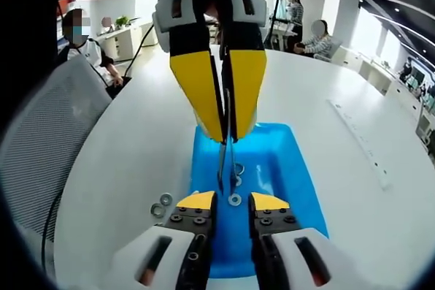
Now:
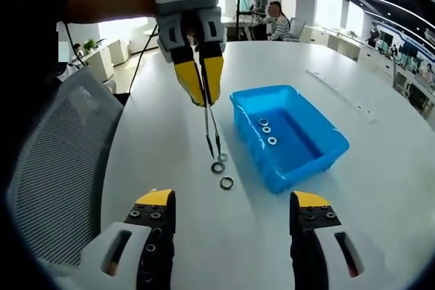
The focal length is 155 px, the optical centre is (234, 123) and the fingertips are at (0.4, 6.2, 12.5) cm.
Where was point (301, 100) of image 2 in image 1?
[295, 149]
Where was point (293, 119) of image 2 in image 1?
[280, 172]
